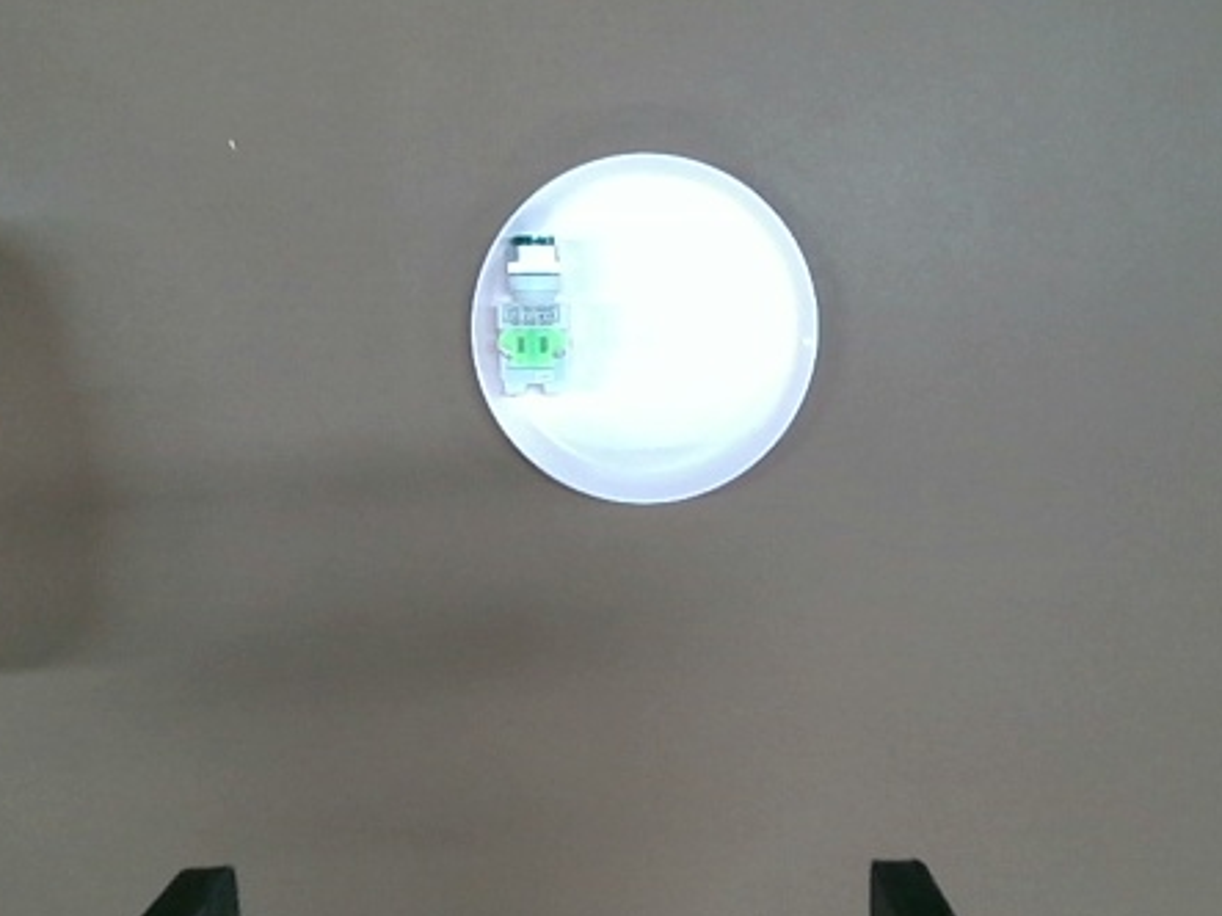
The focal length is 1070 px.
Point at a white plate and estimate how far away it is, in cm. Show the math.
Position in the image: (690, 304)
Endpoints: (645, 155), (645, 500)
Apparent size = 500 - 155 = 345 px
True size ≈ 18.3 cm
Depth = focal length · true size / apparent size = 1070 · 18.3 / 345 = 56.8 cm
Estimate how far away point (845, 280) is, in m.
0.58
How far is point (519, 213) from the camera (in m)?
0.56
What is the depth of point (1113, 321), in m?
0.58
